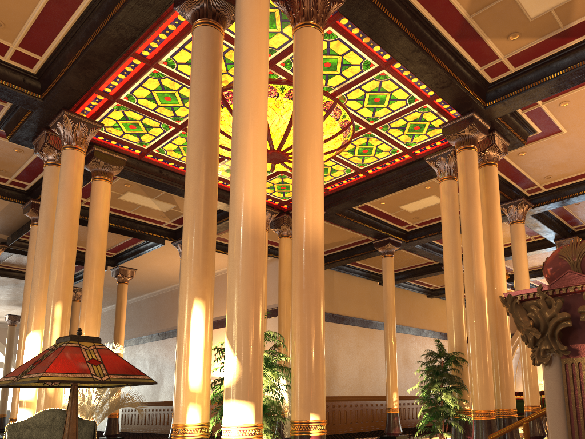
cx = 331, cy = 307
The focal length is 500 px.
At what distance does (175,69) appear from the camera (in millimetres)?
7645

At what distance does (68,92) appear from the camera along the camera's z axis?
25.2ft

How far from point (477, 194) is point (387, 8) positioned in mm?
3359

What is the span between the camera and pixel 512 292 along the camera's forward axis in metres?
1.69

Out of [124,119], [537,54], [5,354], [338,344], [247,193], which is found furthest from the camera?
[5,354]

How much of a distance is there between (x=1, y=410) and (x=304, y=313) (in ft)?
84.1

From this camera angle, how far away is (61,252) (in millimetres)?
7928

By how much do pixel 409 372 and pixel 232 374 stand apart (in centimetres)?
1789

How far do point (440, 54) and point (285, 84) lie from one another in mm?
2417

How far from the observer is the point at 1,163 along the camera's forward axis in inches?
413

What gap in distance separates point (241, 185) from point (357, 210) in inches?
354

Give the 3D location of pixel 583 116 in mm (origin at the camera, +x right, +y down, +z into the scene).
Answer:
(4625, -3552, 9235)

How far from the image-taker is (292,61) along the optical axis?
7529mm

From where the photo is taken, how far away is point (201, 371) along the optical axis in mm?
4953

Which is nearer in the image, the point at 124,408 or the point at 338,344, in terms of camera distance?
the point at 338,344

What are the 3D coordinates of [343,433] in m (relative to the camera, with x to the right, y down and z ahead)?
(0.50, 4.52, 17.90)

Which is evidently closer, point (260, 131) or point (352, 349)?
point (260, 131)

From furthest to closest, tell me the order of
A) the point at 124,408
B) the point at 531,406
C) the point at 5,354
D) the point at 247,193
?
1. the point at 5,354
2. the point at 124,408
3. the point at 531,406
4. the point at 247,193

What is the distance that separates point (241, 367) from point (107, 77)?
597 cm

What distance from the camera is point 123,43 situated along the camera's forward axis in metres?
6.67

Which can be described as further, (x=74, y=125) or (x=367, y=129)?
(x=367, y=129)

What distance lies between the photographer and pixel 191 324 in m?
4.99

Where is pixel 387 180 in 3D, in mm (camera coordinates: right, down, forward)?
(1217, -2895, 11266)
